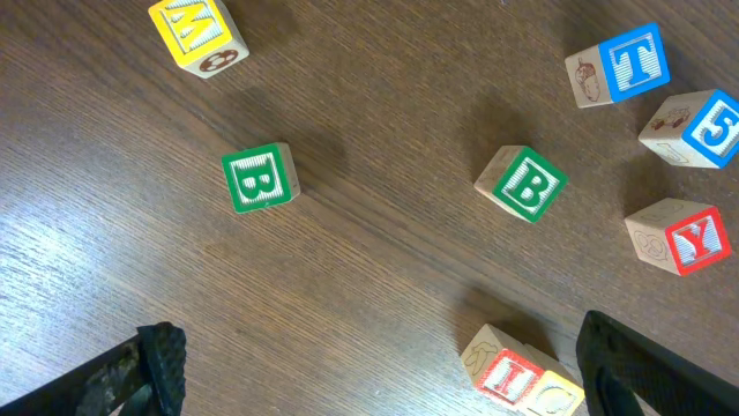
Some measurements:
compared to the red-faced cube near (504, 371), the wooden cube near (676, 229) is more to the right in this shot.
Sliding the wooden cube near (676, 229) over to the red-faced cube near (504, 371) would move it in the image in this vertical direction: down.
